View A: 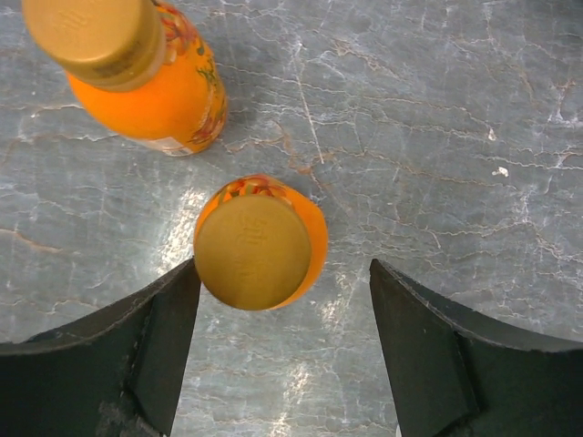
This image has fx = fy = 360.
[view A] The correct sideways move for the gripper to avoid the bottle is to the right.
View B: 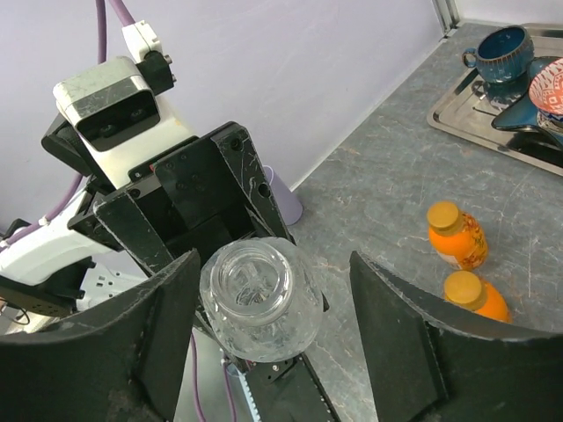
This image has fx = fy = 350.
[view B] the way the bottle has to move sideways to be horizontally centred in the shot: left.
